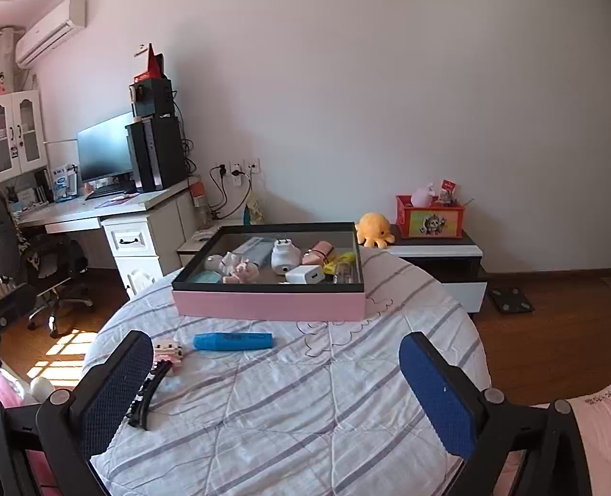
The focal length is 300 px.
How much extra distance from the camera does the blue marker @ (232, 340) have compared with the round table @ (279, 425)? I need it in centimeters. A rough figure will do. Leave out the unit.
10
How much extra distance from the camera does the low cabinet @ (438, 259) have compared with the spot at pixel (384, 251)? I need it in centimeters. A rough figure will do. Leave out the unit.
65
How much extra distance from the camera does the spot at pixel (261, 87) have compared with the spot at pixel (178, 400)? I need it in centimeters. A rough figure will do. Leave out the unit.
110
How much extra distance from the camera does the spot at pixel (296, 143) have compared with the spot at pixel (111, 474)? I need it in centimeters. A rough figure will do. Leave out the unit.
131
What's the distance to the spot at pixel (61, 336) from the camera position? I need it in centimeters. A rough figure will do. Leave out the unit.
133
